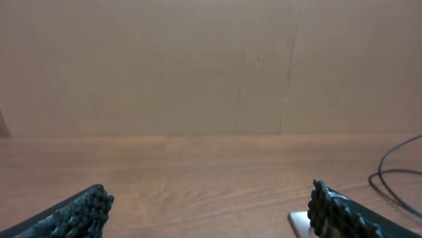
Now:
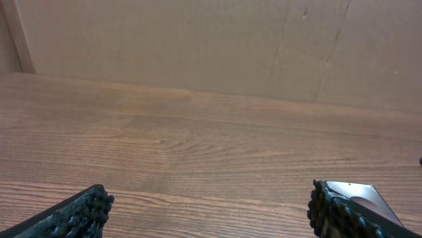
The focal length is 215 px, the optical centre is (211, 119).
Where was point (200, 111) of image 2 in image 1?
[175, 157]
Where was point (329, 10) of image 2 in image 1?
[278, 57]
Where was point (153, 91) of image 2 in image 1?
[130, 141]
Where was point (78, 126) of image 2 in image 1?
[58, 190]
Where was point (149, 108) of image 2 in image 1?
[127, 160]
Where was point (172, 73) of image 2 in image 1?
[147, 122]
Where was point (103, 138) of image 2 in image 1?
hidden
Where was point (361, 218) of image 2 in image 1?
on the gripper
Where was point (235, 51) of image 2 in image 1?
[202, 97]
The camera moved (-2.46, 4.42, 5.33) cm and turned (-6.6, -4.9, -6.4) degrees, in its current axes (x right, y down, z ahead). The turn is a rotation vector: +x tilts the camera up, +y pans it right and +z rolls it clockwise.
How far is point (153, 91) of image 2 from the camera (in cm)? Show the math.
In image 1: (130, 141)
Lens distortion: small
Corrected for the turn = (130, 141) rotated by (6.6, 4.9, 6.4) degrees = (150, 108)
Shift in y = 108 − 91 = 17 px
Pixels from centre = 108 − 119 = -11 px
Depth = (focal length × move down − pixels from centre × move ahead) ÷ shift = (215 × 4.42 − (-11) × 5.33) ÷ 17 = (950.3 − (-58.63)) ÷ 17 = 1008.93 ÷ 17 = 59.3 cm
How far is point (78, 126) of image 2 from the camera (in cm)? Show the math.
In image 1: (58, 190)
Lens distortion: small
Corrected for the turn = (58, 190) rotated by (6.6, 4.9, 6.4) degrees = (83, 145)
Shift in y = 145 − 126 = 19 px
Pixels from centre = 145 − 119 = 26 px
Depth = (focal length × move down − pixels from centre × move ahead) ÷ shift = (215 × 4.42 − 26 × 5.33) ÷ 19 = (950.3 − 138.58) ÷ 19 = 811.72 ÷ 19 = 42.7 cm
